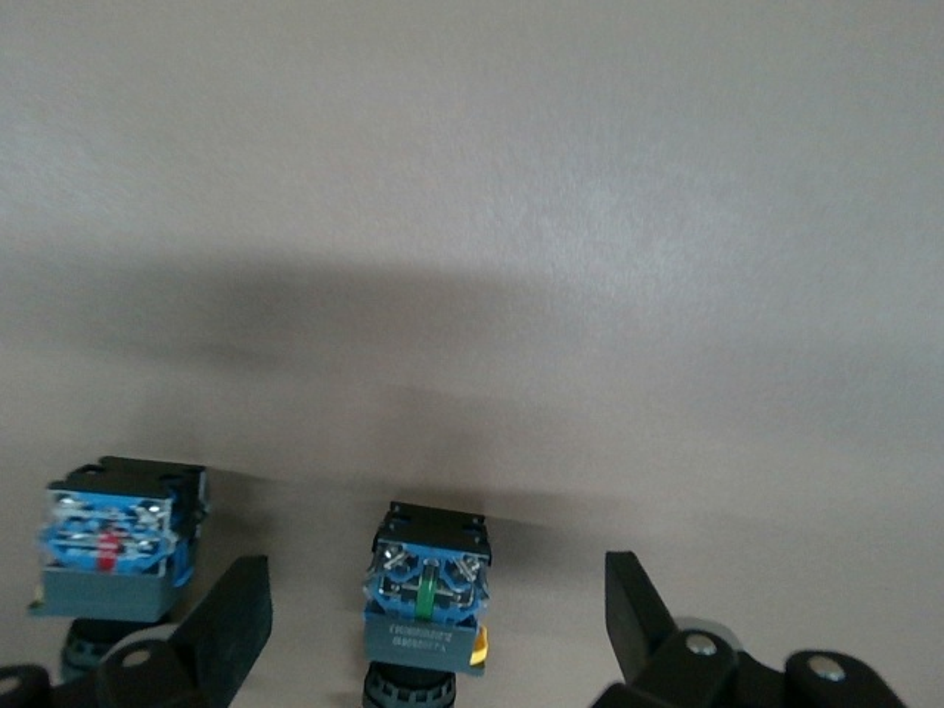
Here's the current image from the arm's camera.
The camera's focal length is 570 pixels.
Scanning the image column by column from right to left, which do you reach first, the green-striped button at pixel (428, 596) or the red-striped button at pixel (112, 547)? the green-striped button
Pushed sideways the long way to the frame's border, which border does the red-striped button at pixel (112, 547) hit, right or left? right
